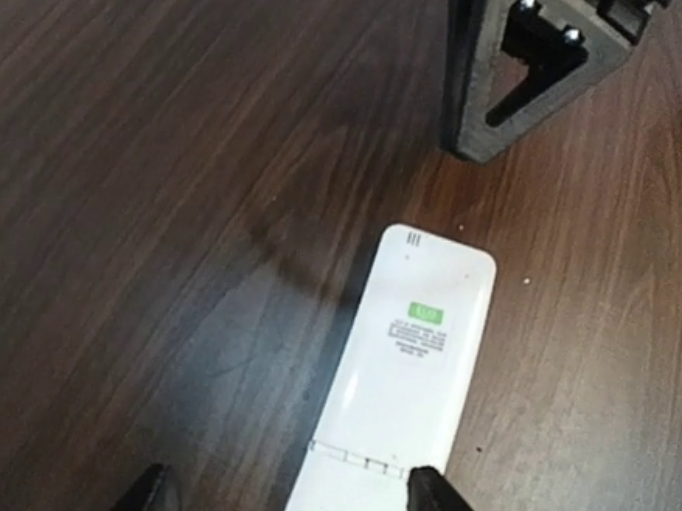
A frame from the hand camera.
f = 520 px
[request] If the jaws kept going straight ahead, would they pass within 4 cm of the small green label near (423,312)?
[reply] No
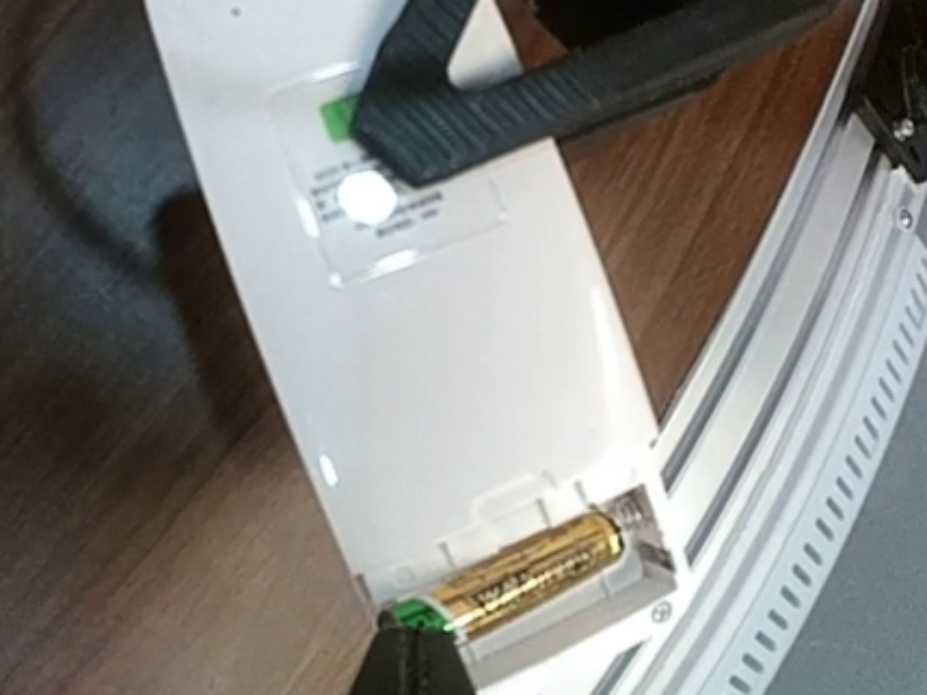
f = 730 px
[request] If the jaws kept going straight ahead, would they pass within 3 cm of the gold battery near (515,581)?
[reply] Yes
